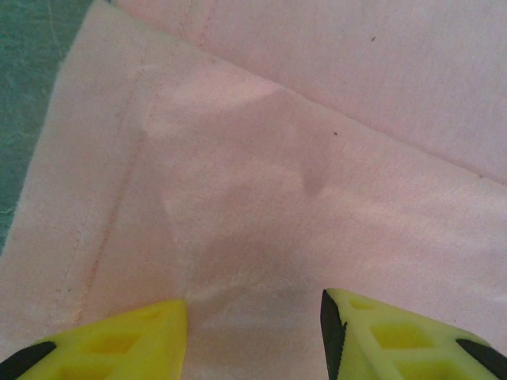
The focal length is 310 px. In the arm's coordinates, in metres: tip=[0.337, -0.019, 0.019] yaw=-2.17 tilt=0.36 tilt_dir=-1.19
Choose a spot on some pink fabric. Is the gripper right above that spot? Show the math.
Pink fabric: pixel (188, 178)
Where the gripper would land: (248, 292)
Error right in the image ≈ -0.017 m
Error up in the image ≈ 0.038 m
Image right, in the arm's axes = (cos(yaw), sin(yaw)) = (cos(-2.17), sin(-2.17)) = (-0.564, -0.826)
Image up, in the arm's axes = (-sin(yaw), cos(yaw)) = (0.826, -0.564)
Move = error right · image right + error up · image up = -0.017 · (-0.564, -0.826) + 0.038 · (0.826, -0.564) = (0.041, -0.007) m
New position = tip + move = (0.337, -0.019) + (0.041, -0.007) = (0.378, -0.026) m
Length of the move = √(0.041² + (-0.007)²) = 0.042 m
Lined up (within 0.02 m)? 0.042 ≥ 0.02, so no
